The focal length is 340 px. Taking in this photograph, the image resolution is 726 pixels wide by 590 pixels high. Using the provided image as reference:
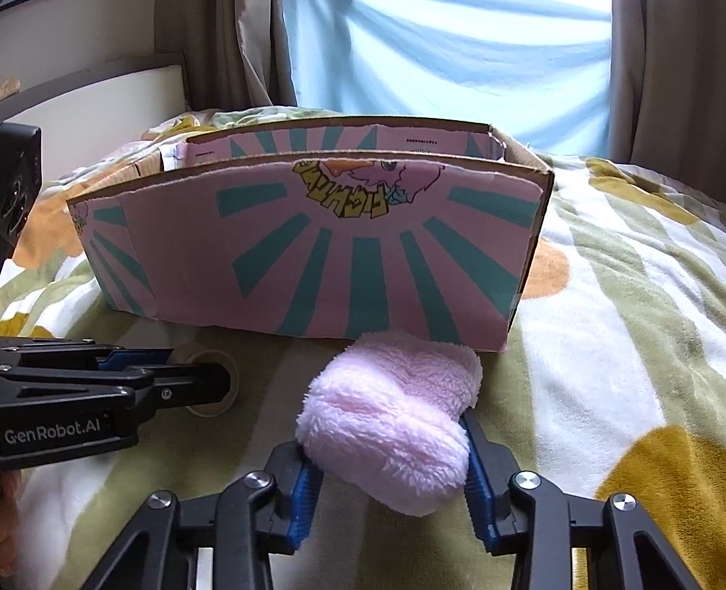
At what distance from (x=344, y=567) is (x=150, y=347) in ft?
0.615

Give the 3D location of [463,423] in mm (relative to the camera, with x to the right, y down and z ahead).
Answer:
(31, 39, 95)

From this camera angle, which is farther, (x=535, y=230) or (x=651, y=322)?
(x=651, y=322)

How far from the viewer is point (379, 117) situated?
266mm

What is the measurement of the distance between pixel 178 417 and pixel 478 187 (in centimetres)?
18.9

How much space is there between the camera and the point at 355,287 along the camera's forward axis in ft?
0.548

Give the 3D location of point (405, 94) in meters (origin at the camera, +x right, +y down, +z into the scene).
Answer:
(0.126, -0.667, 0.964)

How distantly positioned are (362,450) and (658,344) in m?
0.186

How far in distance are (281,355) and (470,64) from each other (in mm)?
1071

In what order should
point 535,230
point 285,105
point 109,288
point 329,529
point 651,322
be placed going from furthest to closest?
point 285,105 → point 109,288 → point 651,322 → point 535,230 → point 329,529

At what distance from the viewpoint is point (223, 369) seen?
0.491ft

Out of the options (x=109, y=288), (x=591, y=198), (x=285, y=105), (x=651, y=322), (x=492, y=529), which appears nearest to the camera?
(x=492, y=529)

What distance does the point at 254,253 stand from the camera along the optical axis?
0.167 meters

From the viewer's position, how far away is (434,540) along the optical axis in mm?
100

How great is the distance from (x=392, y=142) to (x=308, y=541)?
28.6 centimetres

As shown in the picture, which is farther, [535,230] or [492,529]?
[535,230]

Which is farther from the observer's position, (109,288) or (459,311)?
(109,288)

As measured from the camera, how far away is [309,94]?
104.9 centimetres

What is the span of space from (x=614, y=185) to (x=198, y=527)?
0.686 meters

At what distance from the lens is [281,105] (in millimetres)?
1020

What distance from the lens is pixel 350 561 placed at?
9.8 centimetres

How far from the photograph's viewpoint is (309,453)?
0.086m

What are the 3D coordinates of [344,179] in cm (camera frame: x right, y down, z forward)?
(-0.8, -4.9, 13.8)
